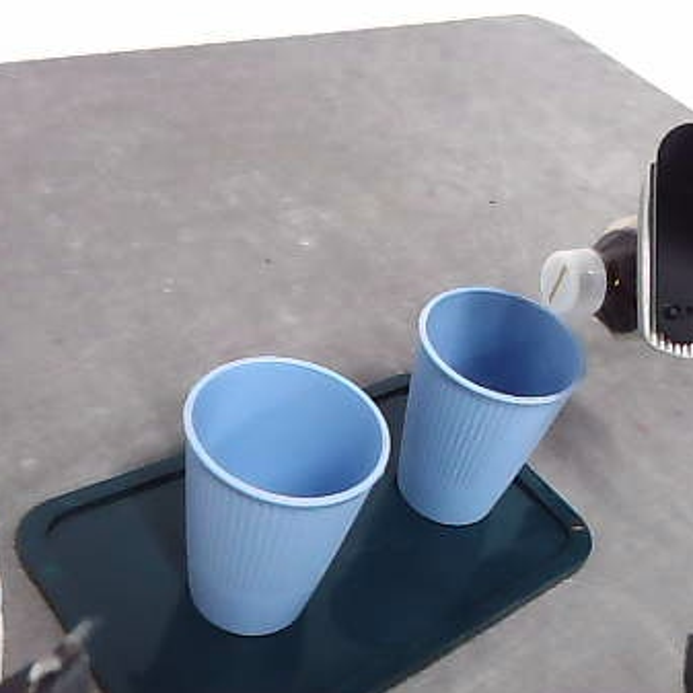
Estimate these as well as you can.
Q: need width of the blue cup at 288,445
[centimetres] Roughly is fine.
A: 7cm
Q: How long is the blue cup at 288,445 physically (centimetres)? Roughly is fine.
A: 12cm
